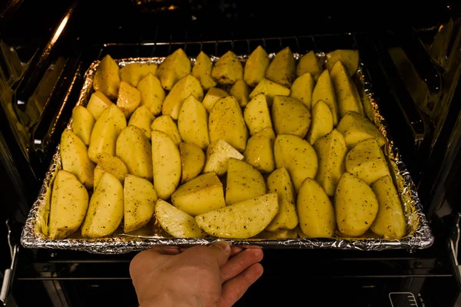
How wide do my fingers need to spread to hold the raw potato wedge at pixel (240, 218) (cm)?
3.9 centimetres wide.
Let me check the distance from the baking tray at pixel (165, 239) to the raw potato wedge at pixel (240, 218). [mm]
My estimate is 84 millimetres.
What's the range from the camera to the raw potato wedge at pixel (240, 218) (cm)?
Close to 69.7 centimetres.
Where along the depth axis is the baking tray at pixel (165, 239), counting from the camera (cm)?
Depth: 70.1 centimetres.
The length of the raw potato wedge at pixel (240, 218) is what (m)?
Roughly 0.085 metres.
